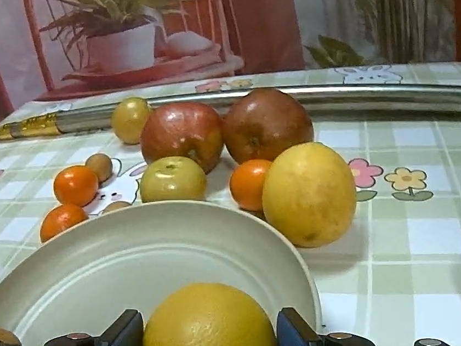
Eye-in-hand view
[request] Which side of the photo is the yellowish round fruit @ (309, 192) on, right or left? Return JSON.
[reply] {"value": "right"}
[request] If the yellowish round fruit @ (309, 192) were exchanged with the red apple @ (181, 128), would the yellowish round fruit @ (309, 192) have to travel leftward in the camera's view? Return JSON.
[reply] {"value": "yes"}
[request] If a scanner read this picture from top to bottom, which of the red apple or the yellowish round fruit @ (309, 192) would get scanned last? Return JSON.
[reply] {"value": "the yellowish round fruit"}
